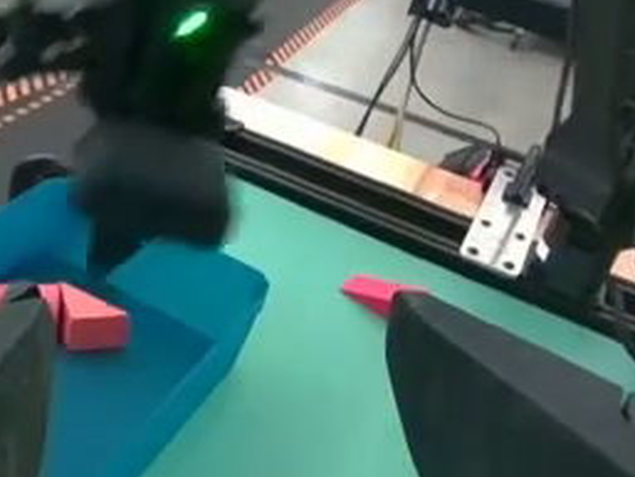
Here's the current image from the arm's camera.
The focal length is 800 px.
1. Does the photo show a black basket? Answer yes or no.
no
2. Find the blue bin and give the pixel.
(95, 411)
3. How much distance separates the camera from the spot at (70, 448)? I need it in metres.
around 0.458 m
